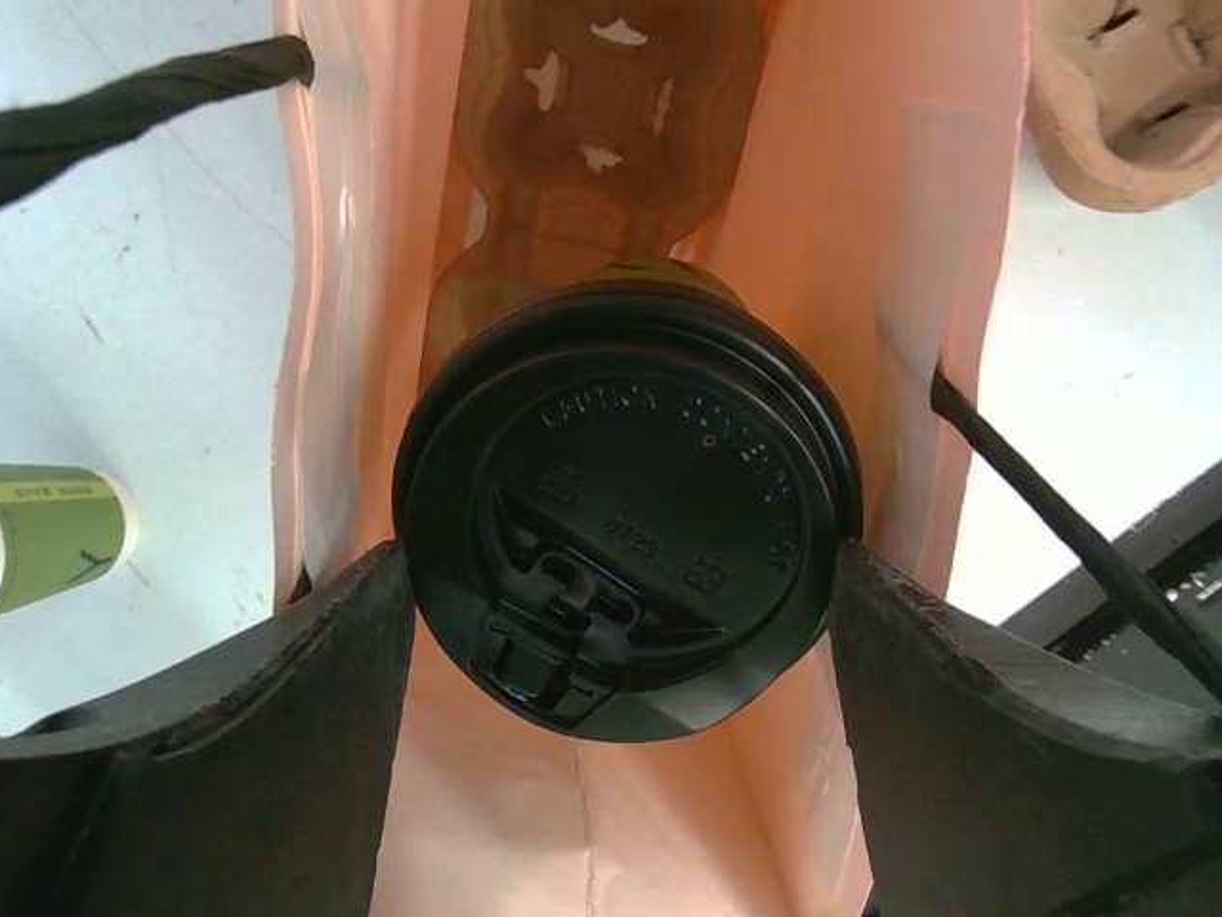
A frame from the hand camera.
[request] What's the actual width across the lid at (627, 478)? Reply in plain English.
[reply] 7.9 centimetres wide.
